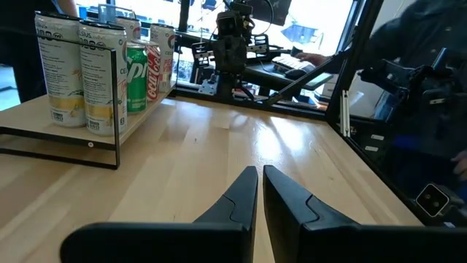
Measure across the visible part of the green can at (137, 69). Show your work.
Physical size ≈ 12.1 cm
Edge pixels: (137, 44), (137, 112)
Apparent size = 112 - 44 = 68 px
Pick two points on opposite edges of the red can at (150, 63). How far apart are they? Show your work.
Physical size ≈ 11.4 cm
Edge pixels: (145, 40), (158, 94)
Apparent size = √((158 - 145)² + (94 - 40)²) = 56 px
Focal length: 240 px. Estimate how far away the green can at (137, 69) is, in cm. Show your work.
Depth = focal length · physical size / apparent size = 240 · 12.1 / 68 = 42.7 cm
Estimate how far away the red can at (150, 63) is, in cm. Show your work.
Depth = focal length · physical size / apparent size = 240 · 11.4 / 56 = 48.9 cm
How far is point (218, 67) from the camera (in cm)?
57.1
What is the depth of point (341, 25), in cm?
317.2
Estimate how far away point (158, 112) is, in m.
0.59
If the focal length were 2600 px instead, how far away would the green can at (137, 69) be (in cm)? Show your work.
Depth = focal length · physical size / apparent size = 2600 · 12.1 / 68 = 462.6 cm
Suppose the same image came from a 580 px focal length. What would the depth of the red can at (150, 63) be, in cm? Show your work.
Depth = focal length · physical size / apparent size = 580 · 11.4 / 56 = 118.1 cm
